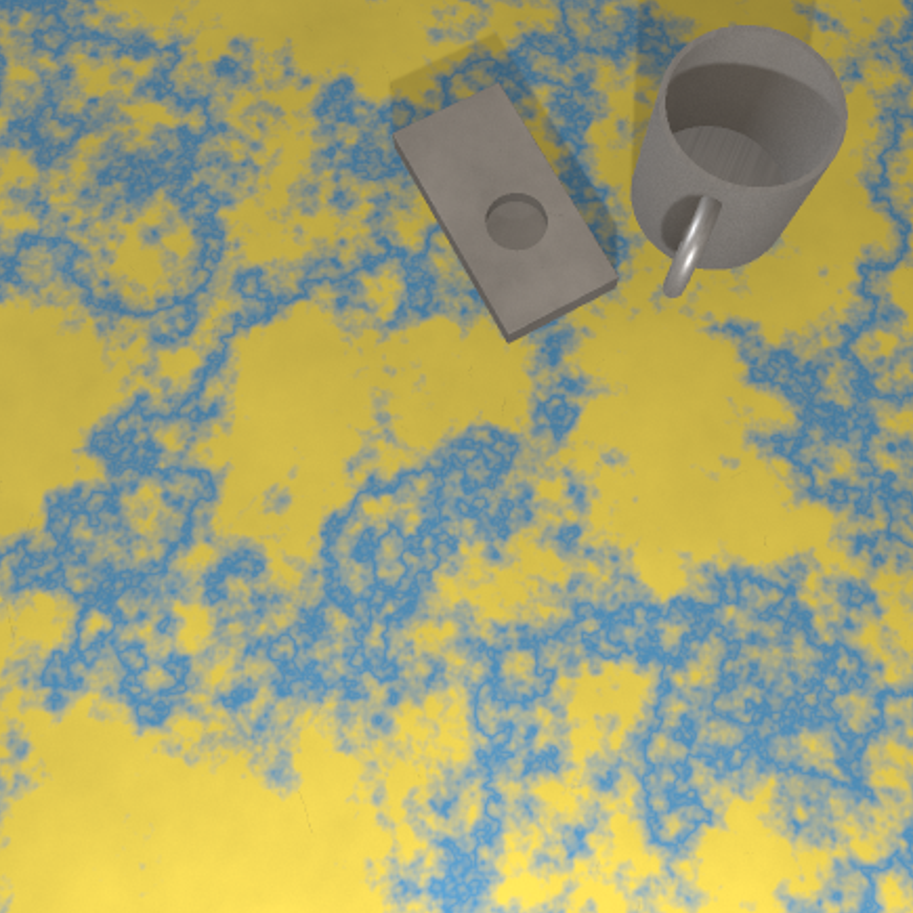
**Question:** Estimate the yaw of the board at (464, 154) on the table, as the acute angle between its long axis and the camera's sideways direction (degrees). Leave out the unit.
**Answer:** 62

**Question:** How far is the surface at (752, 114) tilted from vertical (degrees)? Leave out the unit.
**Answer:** 0

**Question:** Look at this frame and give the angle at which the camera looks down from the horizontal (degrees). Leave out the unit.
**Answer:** 79

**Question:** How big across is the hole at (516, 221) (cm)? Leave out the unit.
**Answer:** 3.1

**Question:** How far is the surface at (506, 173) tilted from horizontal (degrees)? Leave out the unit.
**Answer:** 0

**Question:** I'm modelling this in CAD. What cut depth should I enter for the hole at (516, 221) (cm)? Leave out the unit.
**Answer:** 1.0

